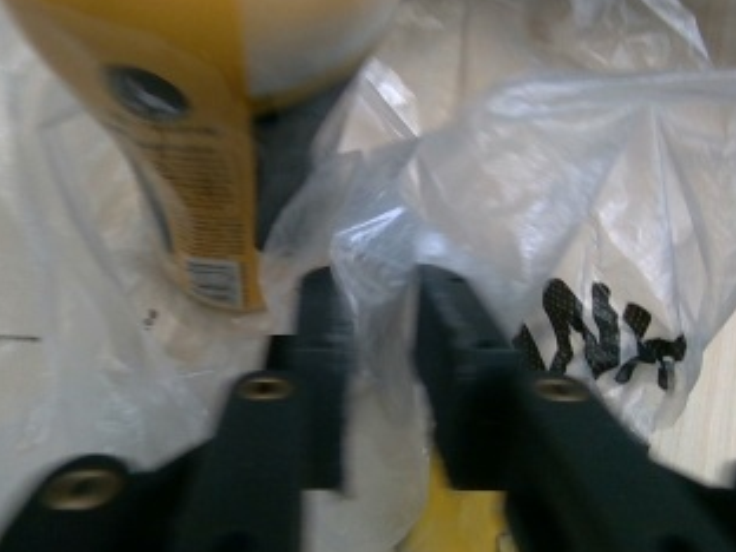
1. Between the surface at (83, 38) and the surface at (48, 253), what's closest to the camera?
The surface at (83, 38)
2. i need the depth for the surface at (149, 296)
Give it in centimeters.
16.6 cm
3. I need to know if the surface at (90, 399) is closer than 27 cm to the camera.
Yep
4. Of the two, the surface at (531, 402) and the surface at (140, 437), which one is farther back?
The surface at (140, 437)
